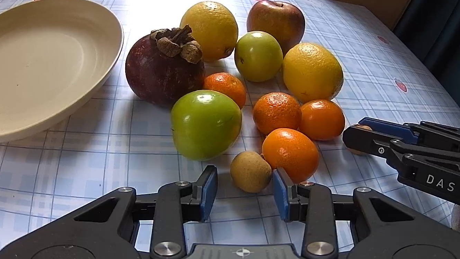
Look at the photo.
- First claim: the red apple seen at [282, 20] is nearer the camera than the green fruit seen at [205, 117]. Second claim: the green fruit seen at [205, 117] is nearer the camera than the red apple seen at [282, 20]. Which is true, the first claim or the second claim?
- the second claim
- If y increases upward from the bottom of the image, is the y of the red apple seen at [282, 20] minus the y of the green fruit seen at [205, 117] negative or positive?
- positive
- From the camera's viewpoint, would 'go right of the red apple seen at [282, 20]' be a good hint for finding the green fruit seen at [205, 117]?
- no
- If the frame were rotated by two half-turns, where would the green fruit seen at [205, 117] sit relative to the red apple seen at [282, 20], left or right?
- left
